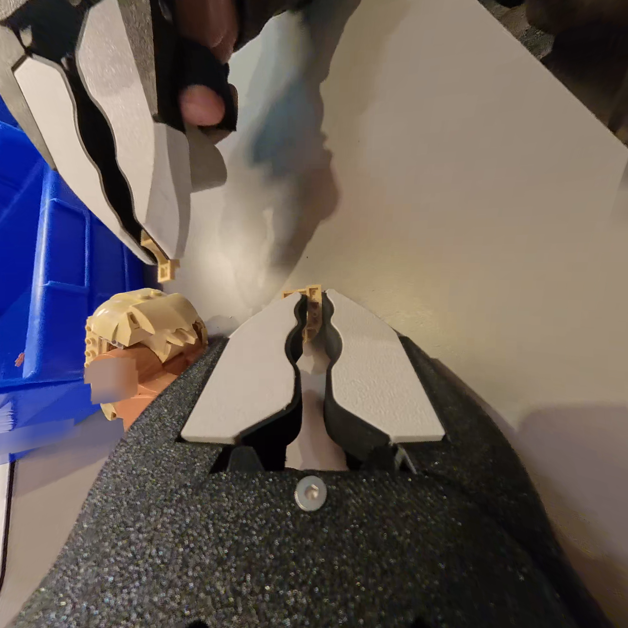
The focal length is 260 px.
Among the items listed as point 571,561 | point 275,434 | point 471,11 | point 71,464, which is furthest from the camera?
point 71,464

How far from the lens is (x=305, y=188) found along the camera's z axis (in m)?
0.18

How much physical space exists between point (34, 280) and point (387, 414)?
0.751 ft

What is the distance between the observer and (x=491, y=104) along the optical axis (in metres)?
0.13

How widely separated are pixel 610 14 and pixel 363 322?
0.19 metres

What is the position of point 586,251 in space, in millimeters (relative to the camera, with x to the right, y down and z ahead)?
(109, -25, 105)

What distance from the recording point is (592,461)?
9.3cm

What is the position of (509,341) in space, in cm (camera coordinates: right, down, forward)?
(8.2, 1.2, 11.1)

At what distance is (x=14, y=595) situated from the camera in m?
0.25

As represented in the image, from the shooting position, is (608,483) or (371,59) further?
(371,59)

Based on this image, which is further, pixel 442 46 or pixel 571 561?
pixel 442 46

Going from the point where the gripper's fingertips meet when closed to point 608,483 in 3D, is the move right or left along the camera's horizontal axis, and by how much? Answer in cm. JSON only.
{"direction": "right", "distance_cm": 10.1}

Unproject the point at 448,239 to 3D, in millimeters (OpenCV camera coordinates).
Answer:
(67, -37, 131)

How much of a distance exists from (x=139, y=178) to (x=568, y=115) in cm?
18.9

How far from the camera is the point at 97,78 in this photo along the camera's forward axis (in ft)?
0.34

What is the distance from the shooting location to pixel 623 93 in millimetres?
126

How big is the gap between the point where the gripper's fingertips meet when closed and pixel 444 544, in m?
0.11

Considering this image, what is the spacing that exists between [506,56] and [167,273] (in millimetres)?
205

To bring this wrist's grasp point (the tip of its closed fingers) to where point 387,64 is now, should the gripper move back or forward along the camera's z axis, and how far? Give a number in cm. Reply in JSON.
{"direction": "forward", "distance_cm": 2.5}

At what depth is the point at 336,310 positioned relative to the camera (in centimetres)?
11.0

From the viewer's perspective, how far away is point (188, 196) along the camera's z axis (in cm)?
12.2

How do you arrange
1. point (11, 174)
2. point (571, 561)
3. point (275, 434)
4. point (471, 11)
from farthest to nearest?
point (11, 174) > point (471, 11) > point (571, 561) > point (275, 434)

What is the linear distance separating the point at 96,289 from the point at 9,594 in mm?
322

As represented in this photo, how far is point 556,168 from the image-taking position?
11.5 cm

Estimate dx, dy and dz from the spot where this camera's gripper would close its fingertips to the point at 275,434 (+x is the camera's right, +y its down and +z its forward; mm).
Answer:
(-9, 42, -74)

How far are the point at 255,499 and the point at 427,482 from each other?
0.109 ft

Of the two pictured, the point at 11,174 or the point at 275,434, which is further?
the point at 11,174
